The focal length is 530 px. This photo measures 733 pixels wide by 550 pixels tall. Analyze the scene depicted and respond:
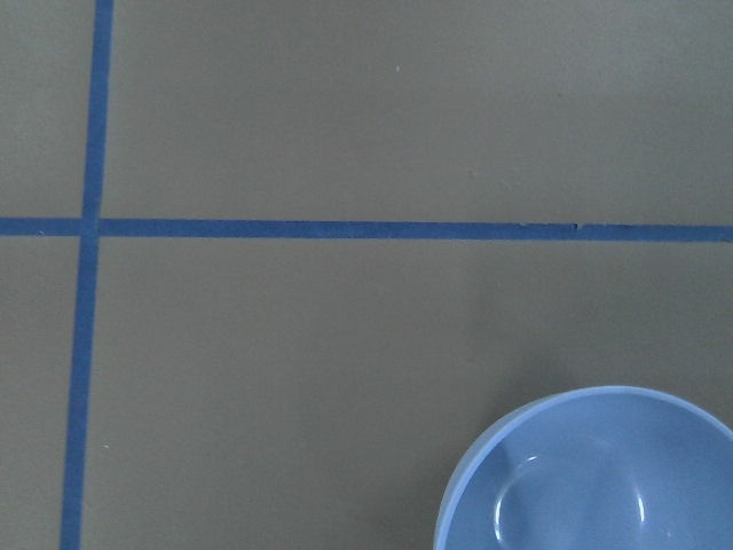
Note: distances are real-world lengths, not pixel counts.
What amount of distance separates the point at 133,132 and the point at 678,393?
1.087ft

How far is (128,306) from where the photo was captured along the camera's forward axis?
11.00 inches

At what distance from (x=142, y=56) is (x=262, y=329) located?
0.164m

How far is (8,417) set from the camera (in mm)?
271

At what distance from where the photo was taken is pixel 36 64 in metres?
0.288

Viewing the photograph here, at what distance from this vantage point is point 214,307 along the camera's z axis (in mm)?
282

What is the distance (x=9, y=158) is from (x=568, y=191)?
1.002 feet

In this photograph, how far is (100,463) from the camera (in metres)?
0.272

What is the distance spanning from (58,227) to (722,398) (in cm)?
37.3

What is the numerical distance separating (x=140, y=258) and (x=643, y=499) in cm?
28.6

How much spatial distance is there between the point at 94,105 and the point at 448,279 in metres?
0.214

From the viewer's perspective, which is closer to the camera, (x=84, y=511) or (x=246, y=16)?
(x=84, y=511)

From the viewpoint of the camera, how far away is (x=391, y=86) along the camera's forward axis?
0.299 metres

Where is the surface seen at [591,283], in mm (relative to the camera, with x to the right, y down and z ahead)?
(125, 4, 296)

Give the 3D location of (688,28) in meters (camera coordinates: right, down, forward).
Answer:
(0.192, -0.149, 0.315)

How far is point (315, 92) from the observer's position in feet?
0.972

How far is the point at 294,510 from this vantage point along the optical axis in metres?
0.276

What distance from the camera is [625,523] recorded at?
10.47 inches

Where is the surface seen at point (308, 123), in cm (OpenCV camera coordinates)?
(-3.2, -8.5, 29.4)

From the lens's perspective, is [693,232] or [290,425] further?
[693,232]

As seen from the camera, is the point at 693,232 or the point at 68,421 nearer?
the point at 68,421
